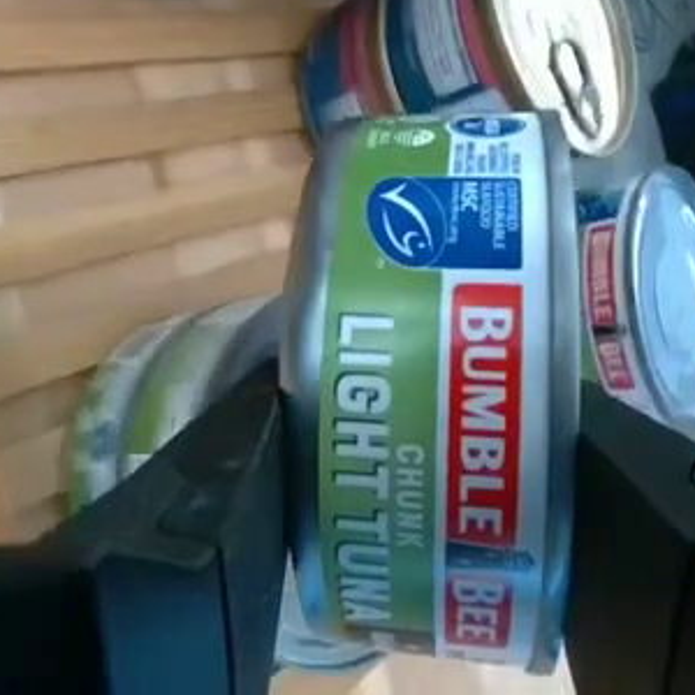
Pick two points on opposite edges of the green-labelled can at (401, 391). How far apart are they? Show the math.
True span ≈ 3.2 cm
Edge pixels: (283, 391), (578, 391)
Span in pixels = 578 - 283 = 295 px
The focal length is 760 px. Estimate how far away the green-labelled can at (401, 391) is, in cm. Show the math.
Distance from the camera = focal length · true span / span in pixels = 760 · 3.2 / 295 = 8.2 cm
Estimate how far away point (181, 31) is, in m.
0.240
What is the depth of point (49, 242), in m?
0.200
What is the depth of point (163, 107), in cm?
23.1
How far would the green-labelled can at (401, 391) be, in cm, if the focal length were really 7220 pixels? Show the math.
Distance from the camera = focal length · true span / span in pixels = 7220 · 3.2 / 295 = 78.3 cm
